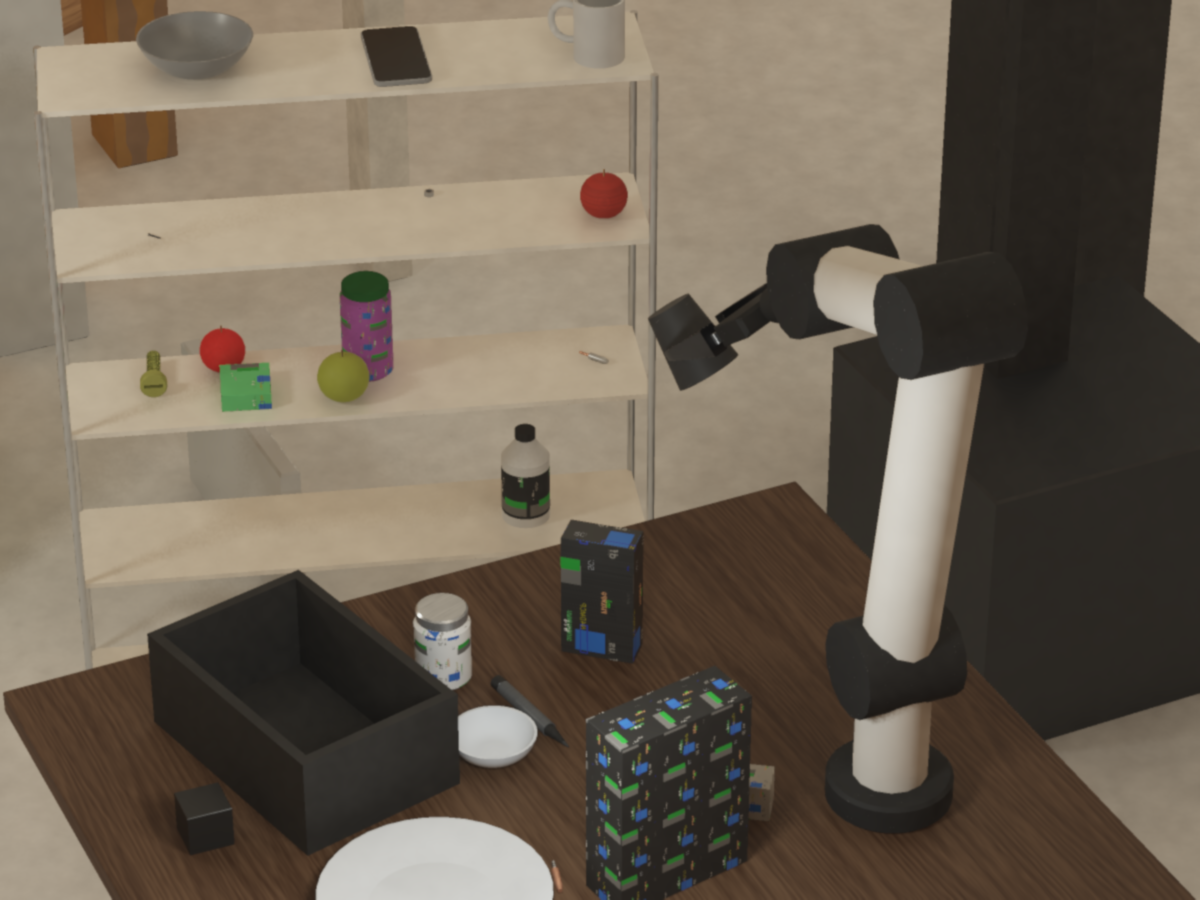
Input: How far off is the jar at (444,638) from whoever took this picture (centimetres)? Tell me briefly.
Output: Estimated at 404 centimeters.
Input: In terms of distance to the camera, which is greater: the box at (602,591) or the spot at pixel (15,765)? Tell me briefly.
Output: The spot at pixel (15,765), I'd say.
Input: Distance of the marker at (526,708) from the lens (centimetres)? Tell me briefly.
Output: About 403 centimeters from the camera.
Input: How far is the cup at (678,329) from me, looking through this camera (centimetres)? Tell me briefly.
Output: It's about 415 centimeters away.
